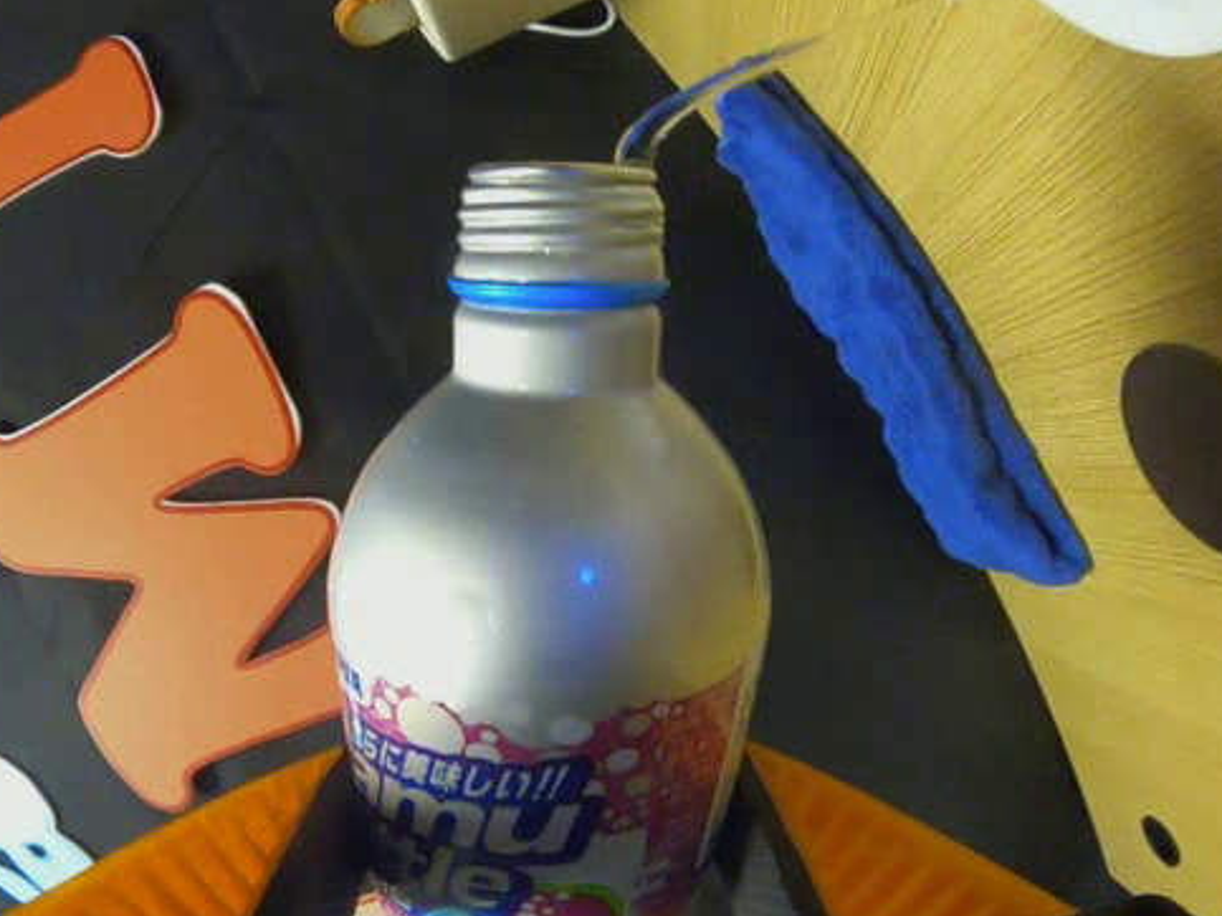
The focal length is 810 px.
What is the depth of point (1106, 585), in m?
0.335
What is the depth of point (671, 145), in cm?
54.6
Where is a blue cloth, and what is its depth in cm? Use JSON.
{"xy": [861, 274], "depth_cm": 37.3}
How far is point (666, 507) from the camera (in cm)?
9.5
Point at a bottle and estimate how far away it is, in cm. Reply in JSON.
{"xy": [545, 565], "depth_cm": 8.9}
